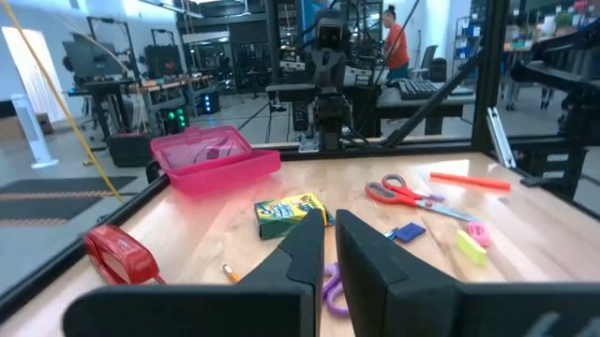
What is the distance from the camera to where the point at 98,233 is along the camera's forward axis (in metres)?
0.360

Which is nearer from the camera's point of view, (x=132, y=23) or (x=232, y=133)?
(x=232, y=133)

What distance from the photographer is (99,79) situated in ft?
12.079

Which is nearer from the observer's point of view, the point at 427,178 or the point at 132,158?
the point at 427,178

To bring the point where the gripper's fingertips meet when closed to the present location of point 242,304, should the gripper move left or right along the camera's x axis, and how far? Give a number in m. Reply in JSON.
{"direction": "left", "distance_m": 0.017}

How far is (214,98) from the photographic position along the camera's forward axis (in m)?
4.799

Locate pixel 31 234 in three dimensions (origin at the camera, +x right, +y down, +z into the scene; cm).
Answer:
(-199.1, 46.6, 220.8)

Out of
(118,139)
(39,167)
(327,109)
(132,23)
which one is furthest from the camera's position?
(132,23)

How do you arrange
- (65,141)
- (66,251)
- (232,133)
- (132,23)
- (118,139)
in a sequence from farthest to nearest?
(65,141), (132,23), (118,139), (232,133), (66,251)

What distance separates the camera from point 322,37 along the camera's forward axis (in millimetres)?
556

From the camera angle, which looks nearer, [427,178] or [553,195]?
[553,195]

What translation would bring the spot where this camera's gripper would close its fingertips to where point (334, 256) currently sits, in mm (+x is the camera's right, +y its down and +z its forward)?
(29, 87, 265)

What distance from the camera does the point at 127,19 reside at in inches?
173.57

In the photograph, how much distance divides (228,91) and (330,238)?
4.904 metres

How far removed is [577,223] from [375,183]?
285 mm

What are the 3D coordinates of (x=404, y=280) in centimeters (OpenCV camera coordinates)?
(2.0, 2.1, 5.9)

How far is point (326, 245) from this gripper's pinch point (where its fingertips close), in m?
0.299

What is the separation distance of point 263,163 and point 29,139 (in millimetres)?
4597

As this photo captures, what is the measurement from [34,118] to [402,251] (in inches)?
198.90

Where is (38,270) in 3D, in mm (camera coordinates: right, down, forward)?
(-317, 119, 362)

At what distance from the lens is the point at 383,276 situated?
0.061 meters

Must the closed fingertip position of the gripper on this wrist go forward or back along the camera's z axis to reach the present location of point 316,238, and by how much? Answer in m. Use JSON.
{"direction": "back", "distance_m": 0.029}

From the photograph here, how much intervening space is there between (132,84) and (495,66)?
423.2cm

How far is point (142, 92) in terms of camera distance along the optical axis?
12.889 ft

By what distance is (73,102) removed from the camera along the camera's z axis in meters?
4.579

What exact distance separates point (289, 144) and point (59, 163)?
4403 mm

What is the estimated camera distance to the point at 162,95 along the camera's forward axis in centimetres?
442.9
